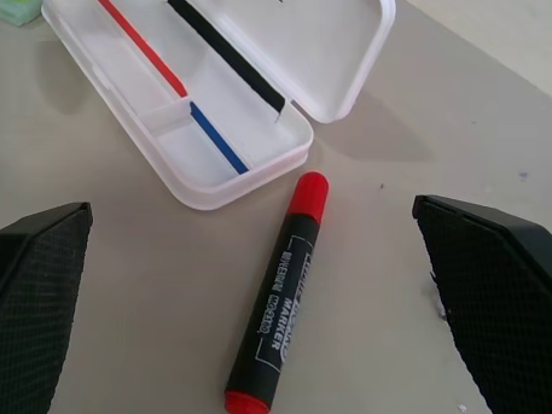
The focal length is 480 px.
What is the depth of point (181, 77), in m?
0.298
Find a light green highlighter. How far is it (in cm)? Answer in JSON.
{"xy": [19, 4], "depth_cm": 31.2}
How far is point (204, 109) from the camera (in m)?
0.285
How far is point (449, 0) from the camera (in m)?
0.411
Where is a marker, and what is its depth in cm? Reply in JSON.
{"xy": [253, 383], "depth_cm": 17.8}
